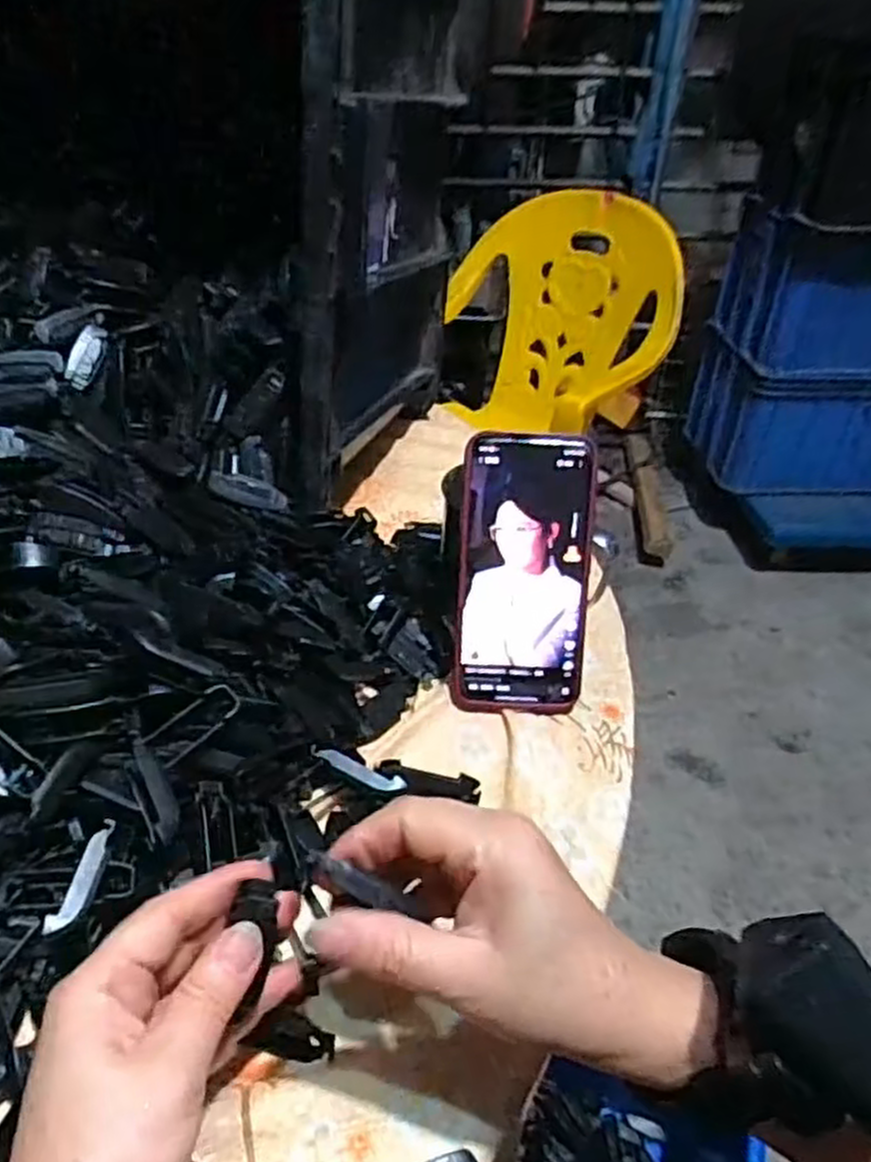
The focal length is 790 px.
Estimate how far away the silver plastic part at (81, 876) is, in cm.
33.1
